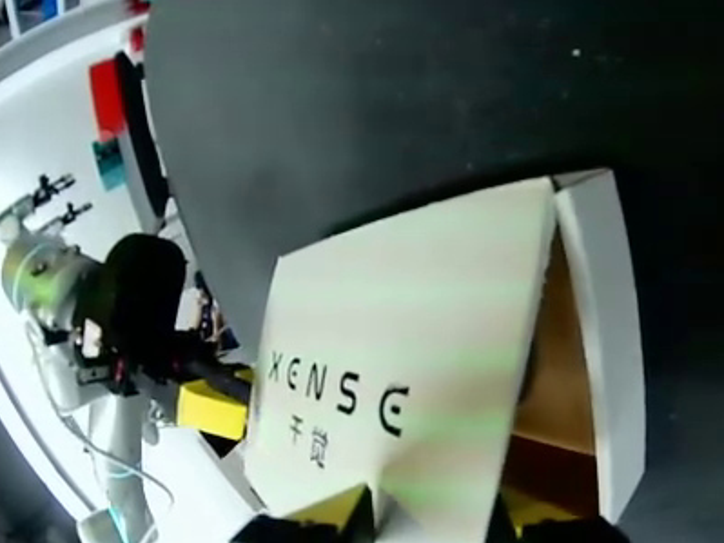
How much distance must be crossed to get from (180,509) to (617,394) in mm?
3902

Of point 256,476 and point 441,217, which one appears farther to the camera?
point 256,476

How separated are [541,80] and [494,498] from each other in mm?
131

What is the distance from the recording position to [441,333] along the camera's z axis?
0.326 feet

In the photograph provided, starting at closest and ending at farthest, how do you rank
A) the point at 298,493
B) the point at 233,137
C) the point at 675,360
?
1. the point at 675,360
2. the point at 298,493
3. the point at 233,137

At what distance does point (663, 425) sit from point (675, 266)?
72 millimetres

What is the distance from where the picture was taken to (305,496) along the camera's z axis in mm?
141

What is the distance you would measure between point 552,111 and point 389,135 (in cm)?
8.6

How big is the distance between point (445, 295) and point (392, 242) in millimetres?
35

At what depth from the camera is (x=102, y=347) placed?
216mm

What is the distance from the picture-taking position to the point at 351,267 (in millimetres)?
152

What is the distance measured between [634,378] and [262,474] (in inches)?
7.48

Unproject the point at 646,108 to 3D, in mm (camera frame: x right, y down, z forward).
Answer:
(82, -56, 85)

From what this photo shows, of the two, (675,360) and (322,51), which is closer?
(675,360)

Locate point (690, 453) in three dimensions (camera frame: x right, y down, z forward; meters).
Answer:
(0.136, 0.070, 0.101)

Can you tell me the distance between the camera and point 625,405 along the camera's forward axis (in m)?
0.093

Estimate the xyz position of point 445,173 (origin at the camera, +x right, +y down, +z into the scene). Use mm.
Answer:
(36, -45, 164)

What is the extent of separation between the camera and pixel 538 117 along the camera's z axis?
0.118 metres

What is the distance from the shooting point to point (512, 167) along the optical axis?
0.135 metres

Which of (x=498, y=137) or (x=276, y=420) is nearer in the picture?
(x=498, y=137)

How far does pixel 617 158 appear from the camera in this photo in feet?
0.327

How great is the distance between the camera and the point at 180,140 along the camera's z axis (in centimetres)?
52.1

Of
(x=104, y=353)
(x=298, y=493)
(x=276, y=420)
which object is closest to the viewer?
(x=298, y=493)
